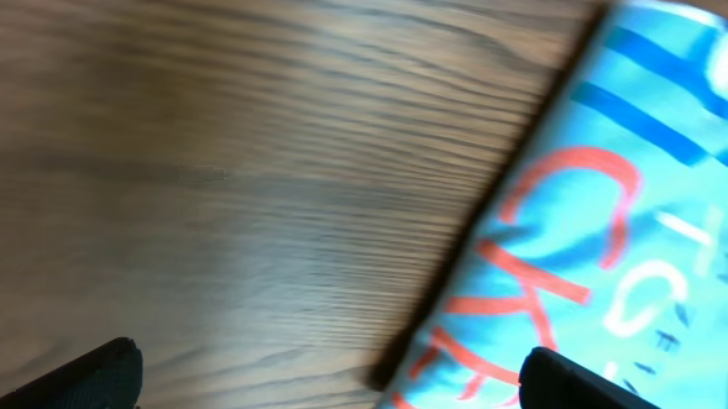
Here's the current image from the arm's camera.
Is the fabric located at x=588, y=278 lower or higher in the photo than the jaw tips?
higher
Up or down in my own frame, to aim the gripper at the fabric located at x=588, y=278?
down
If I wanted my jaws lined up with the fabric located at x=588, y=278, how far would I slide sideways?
right 12.6 centimeters
